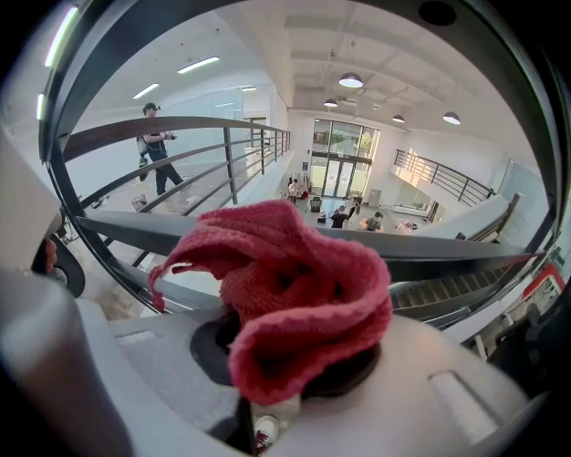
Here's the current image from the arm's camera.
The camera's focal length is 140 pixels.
Depth reading at the spot at pixel [304, 177]?
6.61 m from the camera.
By what amount is the spot at pixel [407, 196] deeper than the spot at pixel [303, 114]?
My estimate is 1.55 m.
what is distance of the spot at pixel [365, 129] to the camera
It's roughly 5.22 m from the lens.
Relative to the camera, is the spot at pixel [351, 157] farther off than the spot at pixel [224, 202]? (Y/N)
Y
